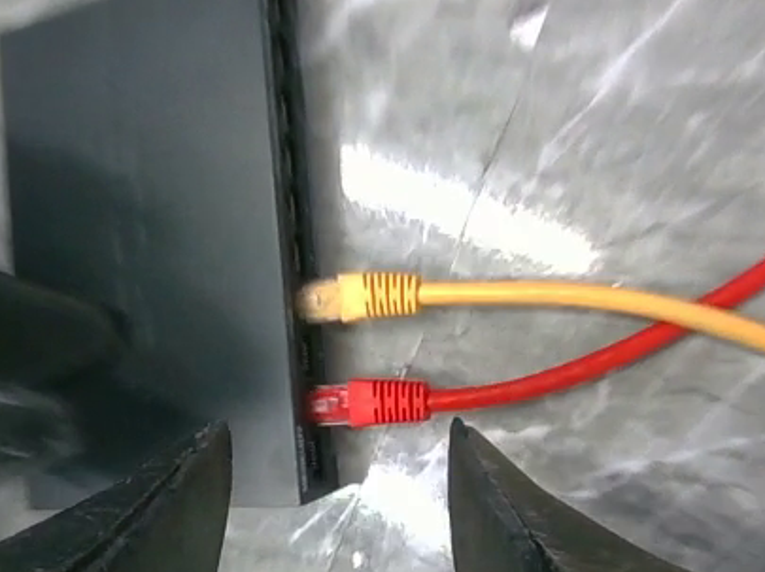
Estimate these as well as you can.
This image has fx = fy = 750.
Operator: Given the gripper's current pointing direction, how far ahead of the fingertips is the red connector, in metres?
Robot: ~0.038 m
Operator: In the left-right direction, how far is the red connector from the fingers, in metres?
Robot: Right 0.004 m
